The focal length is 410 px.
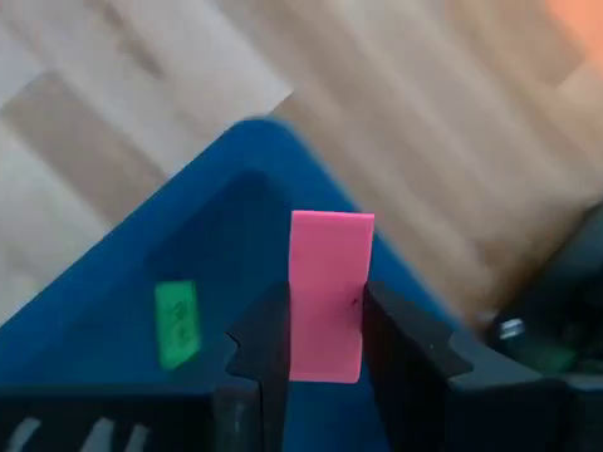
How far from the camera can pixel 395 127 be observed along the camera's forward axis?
25.3cm

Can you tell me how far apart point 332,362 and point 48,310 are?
150mm

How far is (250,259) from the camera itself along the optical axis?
0.239 metres

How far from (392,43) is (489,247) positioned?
0.470ft

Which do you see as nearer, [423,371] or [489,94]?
[423,371]

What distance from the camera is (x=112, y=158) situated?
22.7cm

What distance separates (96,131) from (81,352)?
0.408 feet

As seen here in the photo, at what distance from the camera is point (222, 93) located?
0.776ft

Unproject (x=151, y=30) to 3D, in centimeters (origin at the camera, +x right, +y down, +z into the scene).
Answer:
(-8.6, -11.2, 23.0)

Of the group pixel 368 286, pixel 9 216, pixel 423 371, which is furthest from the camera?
pixel 9 216

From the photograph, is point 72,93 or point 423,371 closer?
point 423,371

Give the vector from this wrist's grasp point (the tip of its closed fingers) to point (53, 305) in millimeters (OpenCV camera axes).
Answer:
(-122, 18, 73)

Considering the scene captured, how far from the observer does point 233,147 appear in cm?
19.1

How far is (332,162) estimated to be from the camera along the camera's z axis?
248 millimetres

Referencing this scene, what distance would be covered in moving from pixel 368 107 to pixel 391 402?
20.2 cm

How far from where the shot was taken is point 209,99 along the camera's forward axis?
0.235 metres

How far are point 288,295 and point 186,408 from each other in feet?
0.195

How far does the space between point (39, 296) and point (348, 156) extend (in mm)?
176

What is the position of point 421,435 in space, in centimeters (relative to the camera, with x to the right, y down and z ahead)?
(2.0, 3.5, 6.9)

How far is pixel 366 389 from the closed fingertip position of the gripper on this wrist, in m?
0.167

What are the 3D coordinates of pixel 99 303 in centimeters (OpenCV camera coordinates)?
(-11.3, 4.3, 22.5)

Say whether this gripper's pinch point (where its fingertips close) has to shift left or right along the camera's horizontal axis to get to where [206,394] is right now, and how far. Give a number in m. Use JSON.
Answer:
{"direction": "left", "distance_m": 0.016}

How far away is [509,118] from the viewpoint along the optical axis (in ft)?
0.872

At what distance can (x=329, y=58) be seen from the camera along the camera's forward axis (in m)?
0.246

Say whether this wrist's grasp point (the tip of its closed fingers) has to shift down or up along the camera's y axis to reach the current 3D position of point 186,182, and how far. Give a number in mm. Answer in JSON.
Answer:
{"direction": "up", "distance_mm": 38}

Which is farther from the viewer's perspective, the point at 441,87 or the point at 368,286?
the point at 441,87

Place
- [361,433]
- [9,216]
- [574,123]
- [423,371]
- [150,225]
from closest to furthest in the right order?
1. [423,371]
2. [150,225]
3. [9,216]
4. [361,433]
5. [574,123]
